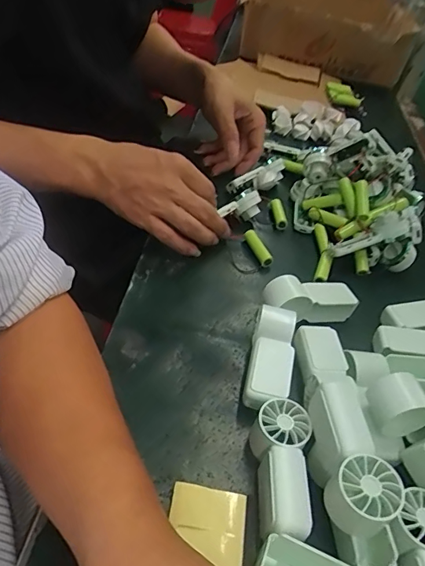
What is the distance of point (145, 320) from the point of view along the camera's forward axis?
0.409m

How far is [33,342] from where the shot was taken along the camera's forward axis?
0.281 m

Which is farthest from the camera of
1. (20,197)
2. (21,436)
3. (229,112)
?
(229,112)

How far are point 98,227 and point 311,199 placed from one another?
0.885ft

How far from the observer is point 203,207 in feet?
1.527

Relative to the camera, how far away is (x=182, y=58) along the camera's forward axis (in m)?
0.649

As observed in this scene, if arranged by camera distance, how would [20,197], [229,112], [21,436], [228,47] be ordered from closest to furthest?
[21,436], [20,197], [229,112], [228,47]

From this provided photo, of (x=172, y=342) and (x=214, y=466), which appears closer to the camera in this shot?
(x=214, y=466)

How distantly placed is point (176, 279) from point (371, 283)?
0.219m

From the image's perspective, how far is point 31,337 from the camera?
11.11 inches

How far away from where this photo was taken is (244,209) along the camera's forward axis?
53.4 centimetres

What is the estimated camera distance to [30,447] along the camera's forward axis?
25.2 cm

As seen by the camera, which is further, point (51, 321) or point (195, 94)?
point (195, 94)

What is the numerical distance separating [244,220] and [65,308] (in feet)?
0.893

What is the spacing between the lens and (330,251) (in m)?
0.506

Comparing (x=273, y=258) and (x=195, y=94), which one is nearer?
(x=273, y=258)

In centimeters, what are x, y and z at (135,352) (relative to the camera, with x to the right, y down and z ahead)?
(-6.5, 5.9, 38.1)

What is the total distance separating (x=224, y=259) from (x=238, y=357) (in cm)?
14.0

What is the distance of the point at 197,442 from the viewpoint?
0.335 m

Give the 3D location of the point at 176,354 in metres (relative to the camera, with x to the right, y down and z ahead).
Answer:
(-0.031, 0.062, 0.389)

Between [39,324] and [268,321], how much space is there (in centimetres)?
18.8

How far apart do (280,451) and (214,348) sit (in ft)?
0.391

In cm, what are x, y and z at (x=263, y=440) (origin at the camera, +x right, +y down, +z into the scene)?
(3.6, 11.1, 31.7)
